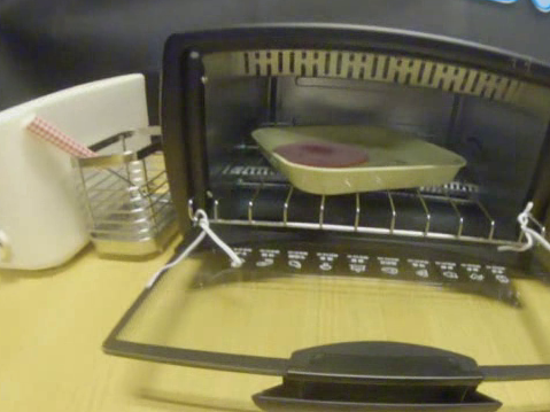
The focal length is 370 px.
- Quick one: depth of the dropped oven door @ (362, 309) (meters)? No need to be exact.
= 0.24
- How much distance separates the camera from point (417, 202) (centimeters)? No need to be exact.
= 30
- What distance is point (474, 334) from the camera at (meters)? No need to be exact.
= 0.21
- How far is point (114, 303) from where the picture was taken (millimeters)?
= 271
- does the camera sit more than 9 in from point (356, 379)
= no
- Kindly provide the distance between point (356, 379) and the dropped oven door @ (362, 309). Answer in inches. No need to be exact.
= 4
